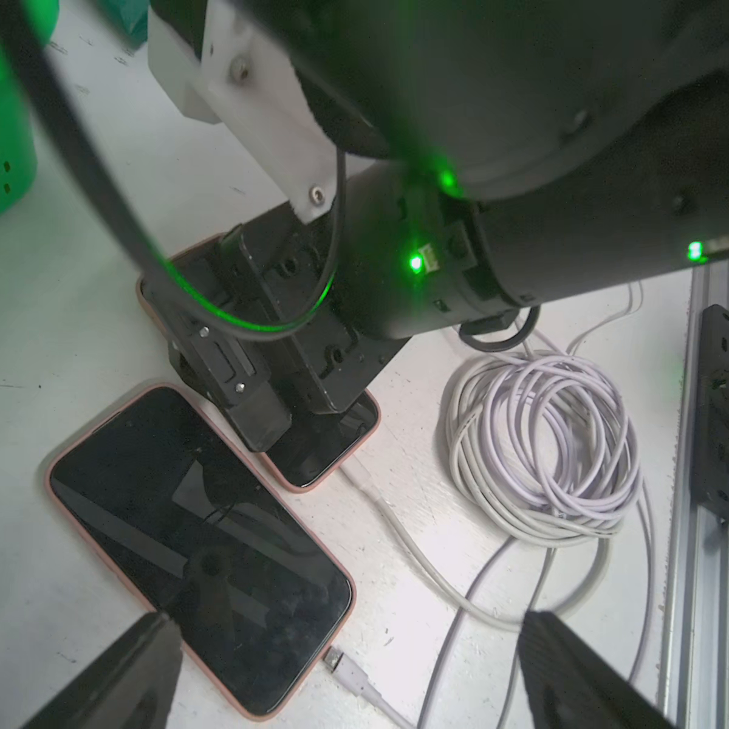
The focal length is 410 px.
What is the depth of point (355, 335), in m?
0.151
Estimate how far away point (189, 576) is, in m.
0.189
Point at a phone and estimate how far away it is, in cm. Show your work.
Position in the image: (200, 540)
Edges: (99, 425), (313, 664)
Size in the image = sqrt((313 - 99)^2 + (664 - 425)^2) = 321 px
True size ≈ 14.8 cm
Distance from the camera = focal length * true size / size in the image = 410 * 14.8 / 321 = 18.9 cm
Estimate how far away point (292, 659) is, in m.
0.189
